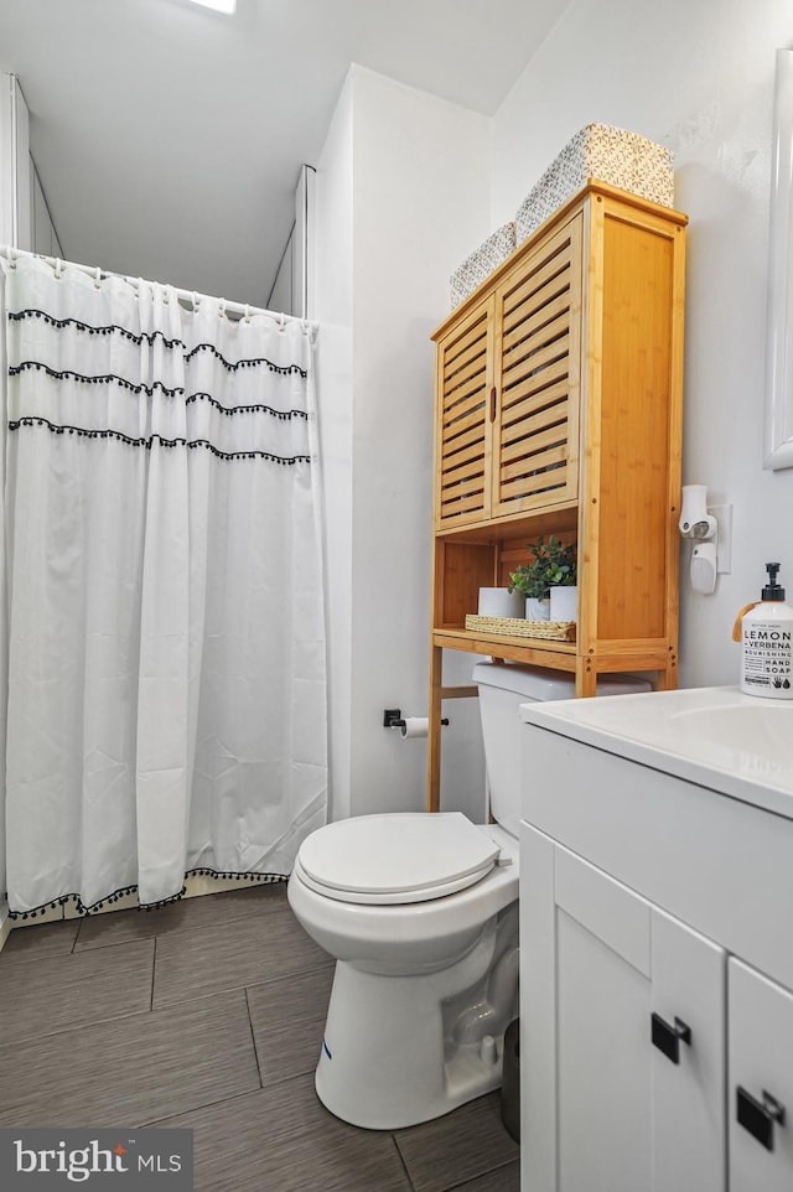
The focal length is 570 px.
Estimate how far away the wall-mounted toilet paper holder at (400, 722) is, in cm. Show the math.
Edges: (383, 714), (448, 726)
Actual size: about 20.5 cm
Apparent size = sqrt((448 - 383)^2 + (726 - 714)^2) = 66 px
Depth = focal length * actual size / apparent size = 570 * 20.5 / 66 = 177.0 cm
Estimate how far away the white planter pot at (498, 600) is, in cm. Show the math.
Edges: (477, 602), (523, 603)
Actual size: about 11.6 cm
Apparent size = sqrt((523 - 477)^2 + (603 - 602)^2) = 46 px
Depth = focal length * actual size / apparent size = 570 * 11.6 / 46 = 143.7 cm
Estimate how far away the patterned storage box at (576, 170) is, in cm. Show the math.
Edges: (515, 216), (674, 177)
Actual size: about 32.1 cm
Apparent size = sqrt((674 - 515)^2 + (216 - 177)^2) = 164 px
Depth = focal length * actual size / apparent size = 570 * 32.1 / 164 = 111.6 cm
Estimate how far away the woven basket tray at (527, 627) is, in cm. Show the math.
Edges: (465, 623), (575, 632)
Actual size: about 23.9 cm
Apparent size = sqrt((575 - 465)^2 + (632 - 623)^2) = 110 px
Depth = focal length * actual size / apparent size = 570 * 23.9 / 110 = 123.8 cm
